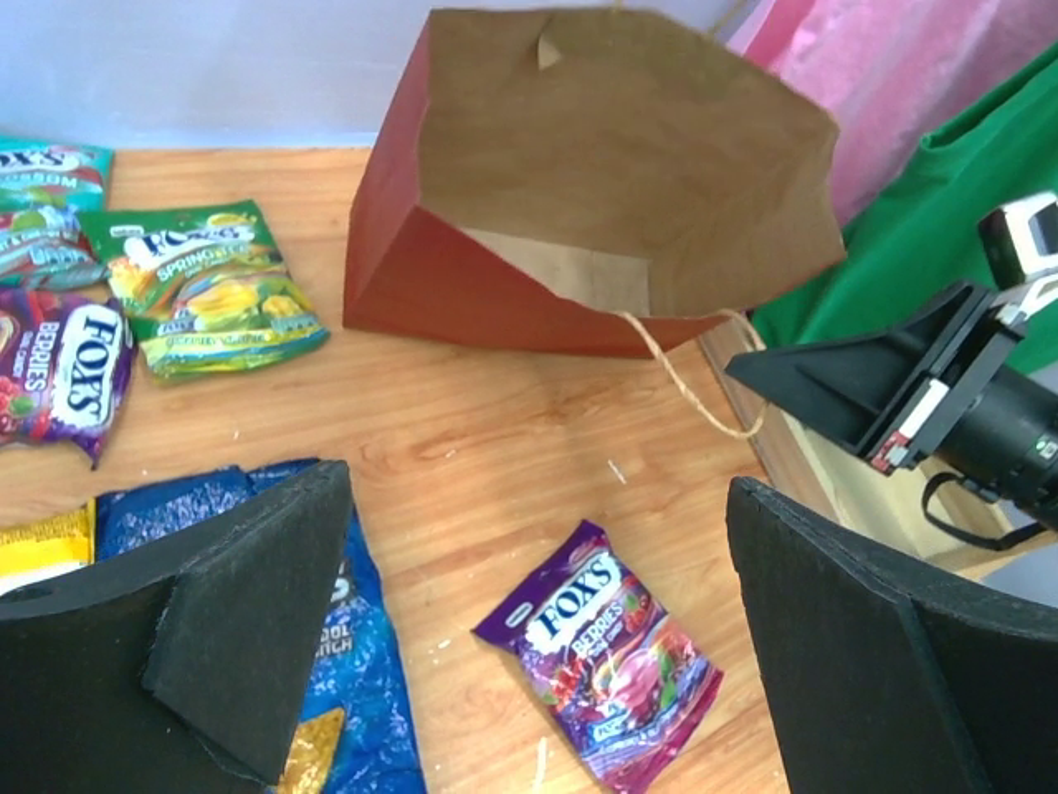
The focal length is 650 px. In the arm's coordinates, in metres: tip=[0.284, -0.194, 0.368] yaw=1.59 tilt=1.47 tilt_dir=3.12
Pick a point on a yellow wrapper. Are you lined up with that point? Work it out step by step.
Yellow wrapper: at (53, 546)
Going straight down, the gripper lands at: (354, 696)
Offset right in the image ~ -0.192 m
Offset up in the image ~ 0.069 m
Image right, in the arm's axes = (cos(yaw), sin(yaw)) = (cos(1.59), sin(1.59)) = (-0.019, 1.000)
Image up, in the arm's axes = (-sin(yaw), cos(yaw)) = (-1.000, -0.019)
Move = offset right * image right + offset up * image up = -0.192 * (-0.019, 1.000) + 0.069 * (-1.000, -0.019) = (-0.065, -0.193) m
Target = tip + move = (0.284, -0.194) + (-0.065, -0.193) = (0.219, -0.387) m
Distance to move = sqrt((-0.065)**2 + (-0.193)**2) = 0.204 m
Lined up (within 0.02 m)? 0.204 >= 0.02, so no
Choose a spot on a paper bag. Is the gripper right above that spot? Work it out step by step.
Paper bag: at (579, 166)
Going straight down, the gripper lands at: (354, 696)
Offset right in the image ~ 0.097 m
Offset up in the image ~ 0.393 m
Image right, in the arm's axes = (cos(yaw), sin(yaw)) = (cos(1.59), sin(1.59)) = (-0.019, 1.000)
Image up, in the arm's axes = (-sin(yaw), cos(yaw)) = (-1.000, -0.019)
Move = offset right * image right + offset up * image up = 0.097 * (-0.019, 1.000) + 0.393 * (-1.000, -0.019) = (-0.395, 0.090) m
Target = tip + move = (0.284, -0.194) + (-0.395, 0.090) = (-0.111, -0.104) m
Distance to move = sqrt((-0.395)**2 + 0.090**2) = 0.405 m
Lined up (within 0.02 m)? 0.405 >= 0.02, so no
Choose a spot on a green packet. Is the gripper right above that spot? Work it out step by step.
Green packet: at (210, 298)
Going straight down, the gripper lands at: (354, 696)
Offset right in the image ~ -0.158 m
Offset up in the image ~ 0.267 m
Image right, in the arm's axes = (cos(yaw), sin(yaw)) = (cos(1.59), sin(1.59)) = (-0.019, 1.000)
Image up, in the arm's axes = (-sin(yaw), cos(yaw)) = (-1.000, -0.019)
Move = offset right * image right + offset up * image up = -0.158 * (-0.019, 1.000) + 0.267 * (-1.000, -0.019) = (-0.264, -0.163) m
Target = tip + move = (0.284, -0.194) + (-0.264, -0.163) = (0.020, -0.357) m
Distance to move = sqrt((-0.264)**2 + (-0.163)**2) = 0.310 m
Lined up (within 0.02 m)? 0.310 >= 0.02, so no
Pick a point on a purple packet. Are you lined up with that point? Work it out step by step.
Purple packet: at (625, 685)
Going straight down, the gripper lands at: (354, 696)
Offset right in the image ~ 0.195 m
Offset up in the image ~ 0.023 m
Image right, in the arm's axes = (cos(yaw), sin(yaw)) = (cos(1.59), sin(1.59)) = (-0.019, 1.000)
Image up, in the arm's axes = (-sin(yaw), cos(yaw)) = (-1.000, -0.019)
Move = offset right * image right + offset up * image up = 0.195 * (-0.019, 1.000) + 0.023 * (-1.000, -0.019) = (-0.027, 0.195) m
Target = tip + move = (0.284, -0.194) + (-0.027, 0.195) = (0.257, 0.001) m
Distance to move = sqrt((-0.027)**2 + 0.195**2) = 0.197 m
Lined up (within 0.02 m)? 0.197 >= 0.02, so no
